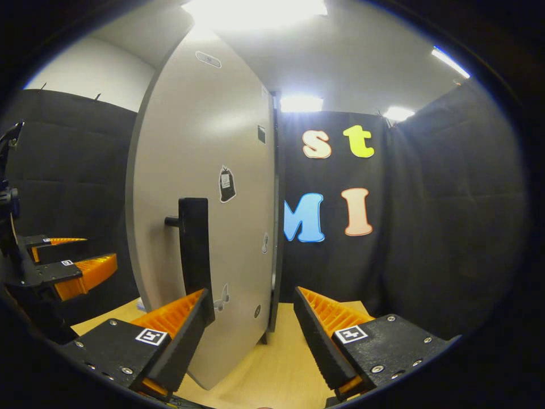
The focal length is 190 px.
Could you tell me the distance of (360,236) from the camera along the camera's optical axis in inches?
34.43

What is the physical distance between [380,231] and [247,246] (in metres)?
0.856

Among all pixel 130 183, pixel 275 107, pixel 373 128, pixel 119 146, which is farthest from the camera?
pixel 373 128

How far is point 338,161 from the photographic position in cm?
96.4

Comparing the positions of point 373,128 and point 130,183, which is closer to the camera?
point 130,183

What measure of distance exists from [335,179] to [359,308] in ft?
2.527

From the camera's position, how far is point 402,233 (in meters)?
0.756

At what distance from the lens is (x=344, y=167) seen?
95.2 cm

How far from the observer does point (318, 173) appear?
0.969 meters

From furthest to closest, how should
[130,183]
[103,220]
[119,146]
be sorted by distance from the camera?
[119,146] → [103,220] → [130,183]

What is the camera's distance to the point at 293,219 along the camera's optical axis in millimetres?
947

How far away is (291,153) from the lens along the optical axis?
1.009 m

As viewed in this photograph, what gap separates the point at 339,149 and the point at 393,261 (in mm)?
771

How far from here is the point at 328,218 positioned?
921mm

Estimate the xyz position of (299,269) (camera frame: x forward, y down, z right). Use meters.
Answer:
(0.904, 0.391, 0.151)

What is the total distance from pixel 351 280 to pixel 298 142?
935mm

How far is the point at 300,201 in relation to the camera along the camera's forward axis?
0.958 meters

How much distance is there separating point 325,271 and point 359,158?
74.2 cm

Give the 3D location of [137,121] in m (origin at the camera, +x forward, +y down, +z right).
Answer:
(0.102, -0.080, -0.107)

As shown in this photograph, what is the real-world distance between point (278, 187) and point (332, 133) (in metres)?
0.833

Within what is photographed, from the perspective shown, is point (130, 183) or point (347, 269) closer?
point (130, 183)

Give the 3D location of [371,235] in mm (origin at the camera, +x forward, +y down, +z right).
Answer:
(861, 182, 539)

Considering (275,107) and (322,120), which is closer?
(275,107)
